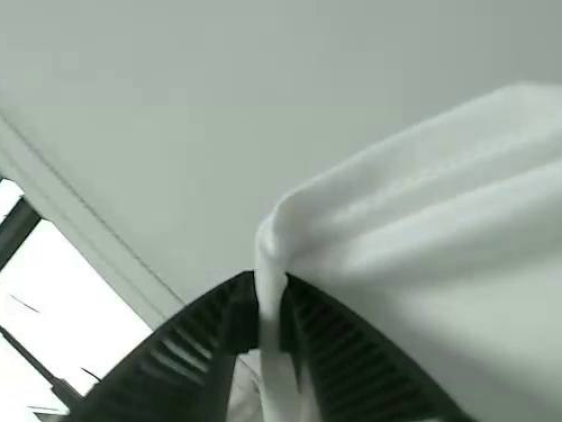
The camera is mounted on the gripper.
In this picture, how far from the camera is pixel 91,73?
Roughly 612 mm
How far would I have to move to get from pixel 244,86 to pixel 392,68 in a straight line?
Roughly 170 mm
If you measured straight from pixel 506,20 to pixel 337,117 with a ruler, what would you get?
Roughly 210 mm
